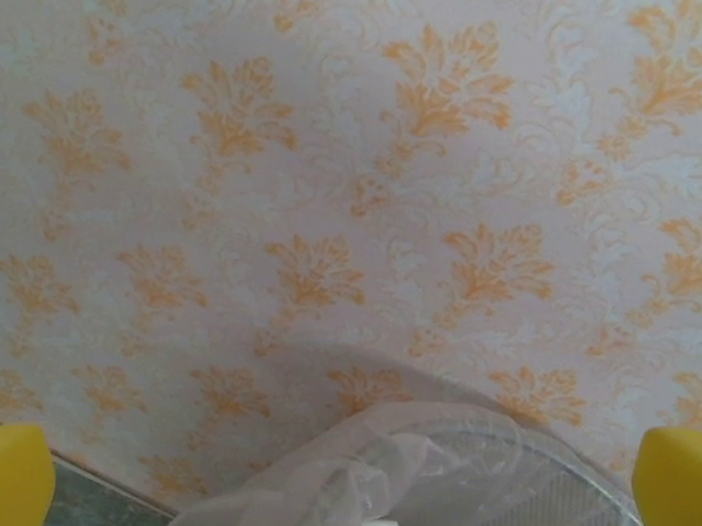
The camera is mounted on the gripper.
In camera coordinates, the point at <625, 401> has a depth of 32 centimeters.
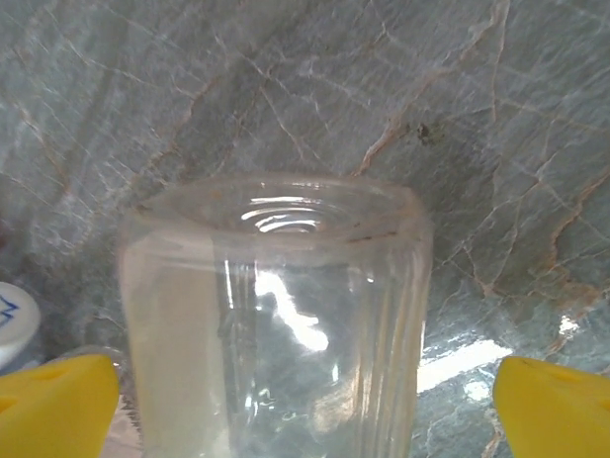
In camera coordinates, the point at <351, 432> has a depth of 13 centimeters.
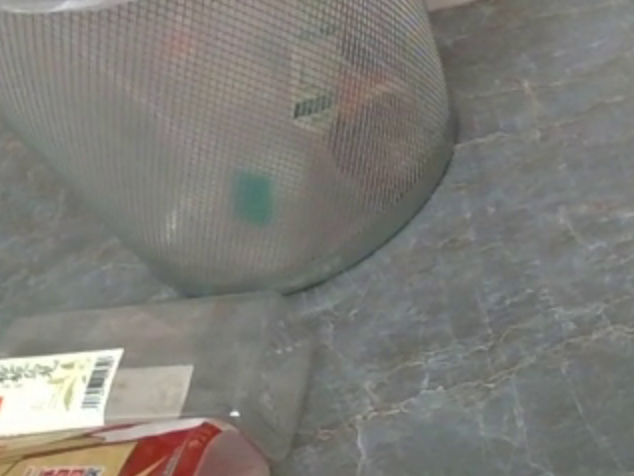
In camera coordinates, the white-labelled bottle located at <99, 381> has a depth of 36 centimeters.
